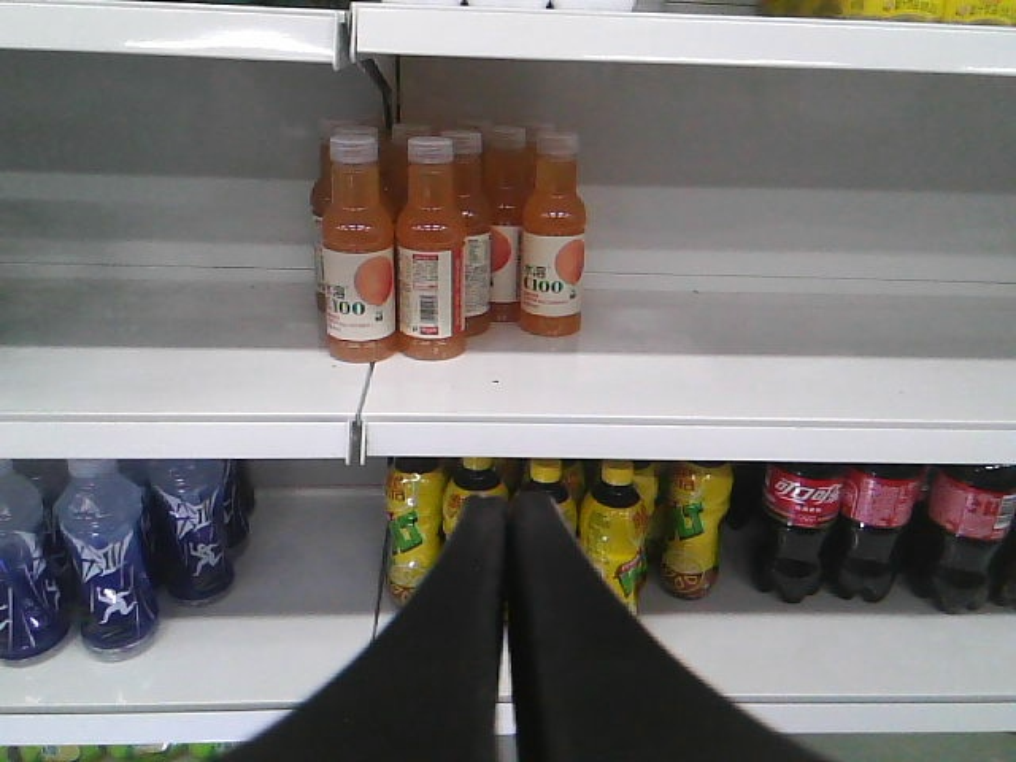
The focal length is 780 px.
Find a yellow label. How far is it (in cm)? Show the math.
Pixel: (700, 491)
Edges: (668, 523), (718, 532)
Apparent size = √((718 − 668)² + (532 − 523)²) = 51 px
Physical size ≈ 5.5 cm
Depth = focal length × physical size / apparent size = 780 × 5.5 / 51 = 84.1 cm
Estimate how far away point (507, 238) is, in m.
0.793
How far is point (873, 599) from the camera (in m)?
0.884
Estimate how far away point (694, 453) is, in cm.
64.3
